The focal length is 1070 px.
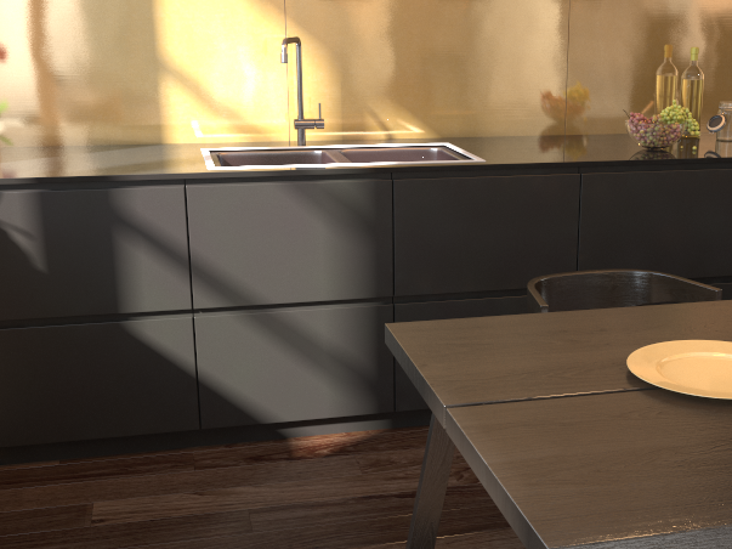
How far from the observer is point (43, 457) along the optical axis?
135 inches

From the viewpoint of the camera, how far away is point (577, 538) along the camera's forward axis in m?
1.43

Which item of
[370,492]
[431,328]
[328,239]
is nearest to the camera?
[431,328]

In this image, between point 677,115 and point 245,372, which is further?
point 677,115

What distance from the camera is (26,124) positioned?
382 cm

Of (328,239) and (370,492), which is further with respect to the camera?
(328,239)

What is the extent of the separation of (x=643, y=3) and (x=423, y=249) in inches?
58.1

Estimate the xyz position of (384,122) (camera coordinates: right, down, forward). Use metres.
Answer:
(0.07, -0.57, 4.04)

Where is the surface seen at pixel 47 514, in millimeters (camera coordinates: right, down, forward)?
(-881, 669, 3060)

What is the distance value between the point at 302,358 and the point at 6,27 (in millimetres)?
1495

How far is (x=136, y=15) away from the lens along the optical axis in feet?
12.5

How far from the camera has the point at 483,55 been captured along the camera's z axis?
405 centimetres

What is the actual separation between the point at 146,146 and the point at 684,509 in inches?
109

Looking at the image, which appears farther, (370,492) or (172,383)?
(172,383)

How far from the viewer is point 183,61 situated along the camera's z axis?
12.7ft

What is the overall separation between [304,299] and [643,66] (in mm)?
1742

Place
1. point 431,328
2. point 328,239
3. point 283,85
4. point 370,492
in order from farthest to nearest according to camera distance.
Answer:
1. point 283,85
2. point 328,239
3. point 370,492
4. point 431,328

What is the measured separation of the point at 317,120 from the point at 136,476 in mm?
1381

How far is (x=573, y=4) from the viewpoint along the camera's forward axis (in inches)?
160

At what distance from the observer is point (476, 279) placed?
350 centimetres

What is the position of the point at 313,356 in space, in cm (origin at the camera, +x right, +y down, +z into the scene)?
(-17, 26, 346)

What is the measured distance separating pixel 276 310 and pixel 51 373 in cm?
69

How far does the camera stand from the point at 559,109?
13.6 ft
